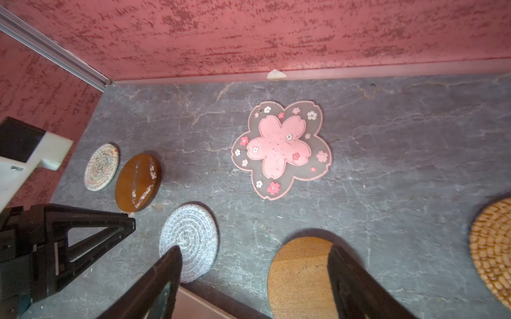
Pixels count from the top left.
The pink flower coaster is approximately 0.144 meters in width.
Measured from the camera, the closer of the brown disc near (x=137, y=185) and the pink flower coaster is the pink flower coaster.
A string stretched from the brown disc near (x=137, y=185) to the pink flower coaster near (x=281, y=150) would measure 0.284 meters.
